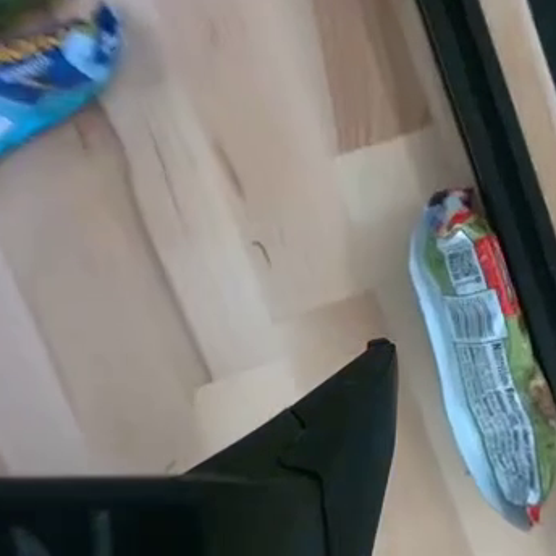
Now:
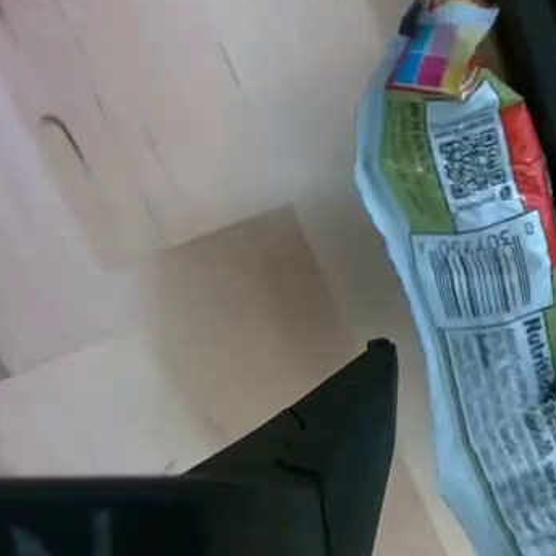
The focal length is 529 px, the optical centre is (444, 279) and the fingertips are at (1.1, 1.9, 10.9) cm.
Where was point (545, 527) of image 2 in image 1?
[509, 466]
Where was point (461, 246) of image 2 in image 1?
[460, 302]
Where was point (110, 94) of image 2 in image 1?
[288, 231]
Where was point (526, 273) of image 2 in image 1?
[490, 319]
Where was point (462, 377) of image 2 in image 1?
[464, 368]
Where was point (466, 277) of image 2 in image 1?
[463, 317]
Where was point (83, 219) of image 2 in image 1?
[266, 295]
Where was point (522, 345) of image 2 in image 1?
[491, 356]
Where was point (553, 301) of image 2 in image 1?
[507, 335]
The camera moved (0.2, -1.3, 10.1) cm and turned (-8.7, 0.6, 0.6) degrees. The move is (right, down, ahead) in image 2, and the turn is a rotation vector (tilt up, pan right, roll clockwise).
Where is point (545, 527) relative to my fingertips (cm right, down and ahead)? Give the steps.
Same point in image 1: (509, 466)
Lens distortion: small
With the camera's turn undone = (509, 466) rotated by (8.7, -0.6, -0.6) degrees = (502, 379)
Disparity in y = 379 - 527 = -148 px
Pixels from centre = 379 - 279 = 100 px
Depth = (focal length * move down - pixels from centre * move ahead) / disparity = (529 * (-1.3) - 100 * 10.1) / (-148) = (-687.7 - 1010) / (-148) = -1697.7 / (-148) = 11.5 cm
Right of the camera = (x - centre x) * depth / focal length = (545 - 444) * 11.5 / 529 = 2.2 cm
Down from the camera = (y - centre y) * depth / focal length = (527 - 279) * 11.5 / 529 = 5.4 cm
From the fingertips = (right, down, depth) - fingertips = (2.2, 5.4, 11.5) - (1.1, 1.9, 10.9) = (1.1, 3.5, 0.6) cm
Would closing now pinch that exact spot? no
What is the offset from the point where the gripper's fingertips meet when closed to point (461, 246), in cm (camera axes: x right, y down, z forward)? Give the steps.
Same point in image 1: (460, 302)
Lens distortion: small, but there's too little parallax to triangulate reliably
Depth by eye ~ 9.2 cm
Right of the camera = (x - centre x) * depth / focal length = (461 - 444) * 9.2 / 529 = 0.3 cm
Down from the camera = (y - centre y) * depth / focal length = (246 - 279) * 9.2 / 529 = -0.6 cm
From the fingertips = (right, down, depth) - fingertips = (0.3, -0.6, 9.2) - (1.1, 1.9, 10.9) = (-0.8, -2.5, -1.7) cm
Would closing now pinch that exact spot? no
